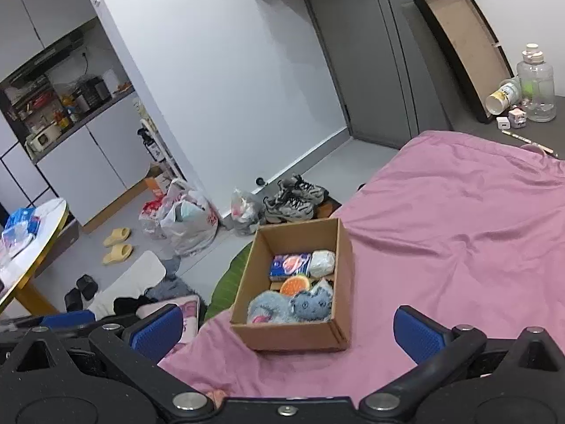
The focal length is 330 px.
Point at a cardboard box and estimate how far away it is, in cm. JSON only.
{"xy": [315, 234], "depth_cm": 57.7}
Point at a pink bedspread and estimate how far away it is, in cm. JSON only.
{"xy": [493, 236], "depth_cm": 48.6}
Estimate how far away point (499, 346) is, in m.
0.076
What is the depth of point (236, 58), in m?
1.355
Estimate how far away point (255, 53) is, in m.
1.396
